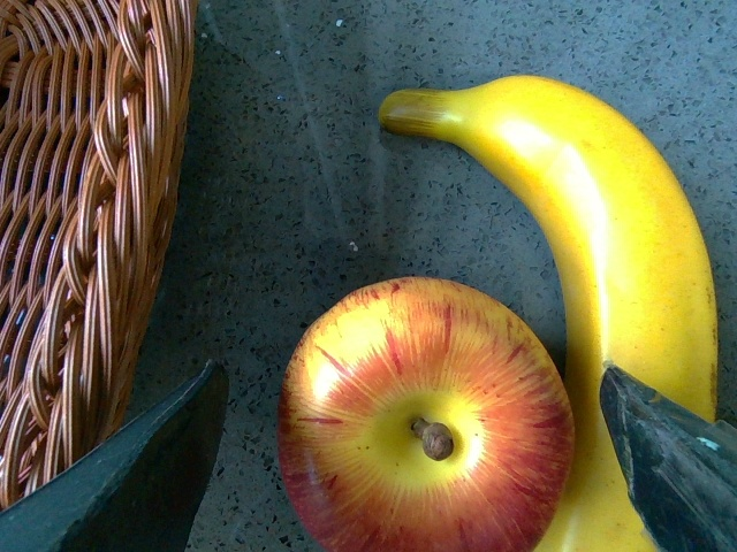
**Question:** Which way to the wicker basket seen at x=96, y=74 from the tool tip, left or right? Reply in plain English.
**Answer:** left

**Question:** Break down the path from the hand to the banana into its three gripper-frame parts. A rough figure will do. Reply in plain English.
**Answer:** About 58 mm to the right, 25 mm up and 44 mm forward.

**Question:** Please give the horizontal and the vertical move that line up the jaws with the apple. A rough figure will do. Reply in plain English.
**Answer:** The move is 4 mm to the right and 6 mm down.

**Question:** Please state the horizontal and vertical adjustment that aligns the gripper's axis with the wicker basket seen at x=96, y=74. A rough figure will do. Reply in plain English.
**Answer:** The alignment correction needed for the wicker basket seen at x=96, y=74 in the gripper frame is 106 mm to the left and 53 mm up.

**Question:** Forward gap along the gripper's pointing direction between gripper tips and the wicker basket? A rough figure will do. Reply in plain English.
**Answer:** Around 101 mm to go.

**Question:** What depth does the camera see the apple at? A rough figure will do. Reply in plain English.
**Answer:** Around 99 mm.

